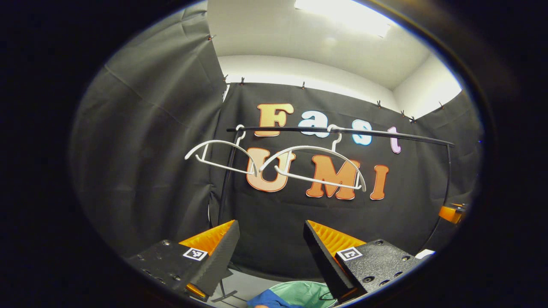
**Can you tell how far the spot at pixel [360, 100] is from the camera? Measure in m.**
Roughly 0.978 m from the viewpoint.

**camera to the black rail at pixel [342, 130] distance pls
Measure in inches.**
That's 14.1 in.

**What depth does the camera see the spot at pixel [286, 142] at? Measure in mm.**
About 890 mm from the camera.

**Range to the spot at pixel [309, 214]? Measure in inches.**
That's 30.6 in.

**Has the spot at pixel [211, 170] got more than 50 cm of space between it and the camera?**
Yes.

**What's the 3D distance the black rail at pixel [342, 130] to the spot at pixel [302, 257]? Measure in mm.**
It's about 1066 mm.

